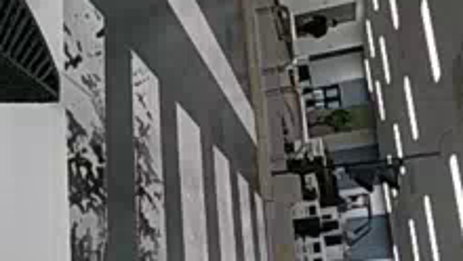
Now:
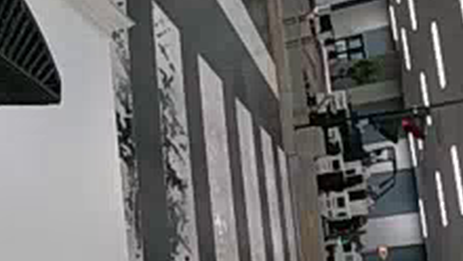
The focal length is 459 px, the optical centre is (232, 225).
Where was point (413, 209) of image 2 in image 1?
[388, 254]
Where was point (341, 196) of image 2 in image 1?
[317, 241]
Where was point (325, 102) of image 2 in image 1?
[302, 149]
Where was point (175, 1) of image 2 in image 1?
[156, 51]
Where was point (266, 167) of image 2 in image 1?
[242, 213]
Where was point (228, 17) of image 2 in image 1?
[208, 67]
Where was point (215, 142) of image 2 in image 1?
[191, 189]
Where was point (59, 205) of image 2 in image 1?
out of view
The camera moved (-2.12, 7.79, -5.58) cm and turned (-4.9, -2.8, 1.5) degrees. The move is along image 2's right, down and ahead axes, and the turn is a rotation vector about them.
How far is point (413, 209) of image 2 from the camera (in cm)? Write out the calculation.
In image 1: (388, 254)
Lens distortion: small
Without the rotation = (388, 254) rotated by (4.9, 2.8, -1.5) degrees = (413, 210)
Shift in y = 210 - 209 = 1 px, too small to triangulate
Depth ≈ 1450.9 cm
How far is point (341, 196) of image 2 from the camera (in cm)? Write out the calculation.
In image 1: (317, 241)
Lens distortion: small
Without the rotation = (317, 241) rotated by (4.9, 2.8, -1.5) degrees = (340, 199)
Shift in y = 199 - 196 = 3 px, too small to triangulate
Depth ≈ 923.9 cm
